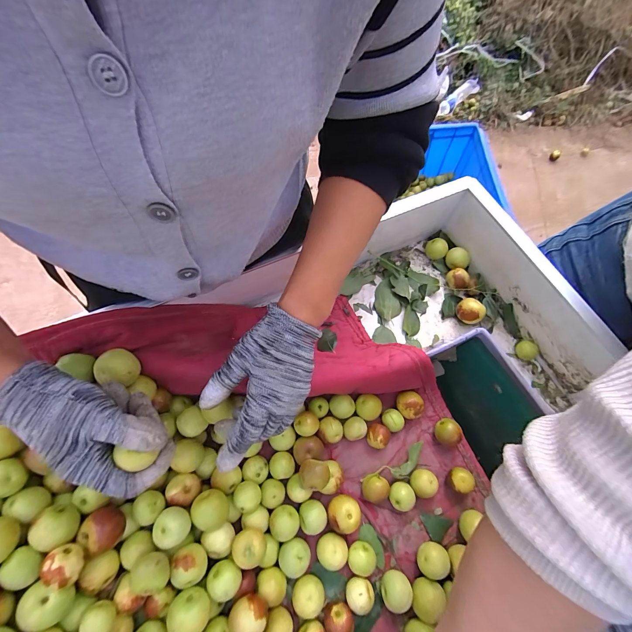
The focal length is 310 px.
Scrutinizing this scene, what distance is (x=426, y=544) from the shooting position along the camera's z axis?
1.133 ft

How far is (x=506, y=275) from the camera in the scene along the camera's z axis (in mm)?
463

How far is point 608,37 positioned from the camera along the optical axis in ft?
5.301

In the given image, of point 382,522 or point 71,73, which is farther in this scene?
point 382,522

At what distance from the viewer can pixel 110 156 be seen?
156mm

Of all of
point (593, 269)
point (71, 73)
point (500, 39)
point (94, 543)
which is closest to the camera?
point (71, 73)

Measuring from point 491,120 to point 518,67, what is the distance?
347 mm

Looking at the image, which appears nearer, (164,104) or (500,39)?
(164,104)

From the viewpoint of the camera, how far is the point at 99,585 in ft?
0.907

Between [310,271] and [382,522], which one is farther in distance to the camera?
[382,522]

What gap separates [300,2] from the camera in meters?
0.148

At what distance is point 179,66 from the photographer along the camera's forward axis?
0.143m

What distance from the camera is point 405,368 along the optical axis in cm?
35.8

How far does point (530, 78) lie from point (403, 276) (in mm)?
1963

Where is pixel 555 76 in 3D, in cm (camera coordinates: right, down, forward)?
(125.4, -125.6, 163.0)

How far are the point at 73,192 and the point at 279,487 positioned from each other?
1.111ft

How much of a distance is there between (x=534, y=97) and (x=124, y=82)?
218.4 centimetres

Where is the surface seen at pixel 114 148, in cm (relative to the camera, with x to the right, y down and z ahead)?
(-10.0, -8.3, 15.4)

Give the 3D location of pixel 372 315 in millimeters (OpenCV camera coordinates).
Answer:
(88, 0, 490)

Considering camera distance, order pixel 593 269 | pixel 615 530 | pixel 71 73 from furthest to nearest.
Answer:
pixel 593 269
pixel 615 530
pixel 71 73

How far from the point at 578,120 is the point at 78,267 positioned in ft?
7.398

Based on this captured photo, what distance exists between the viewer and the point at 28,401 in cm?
22.0

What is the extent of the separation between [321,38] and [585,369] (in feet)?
1.553
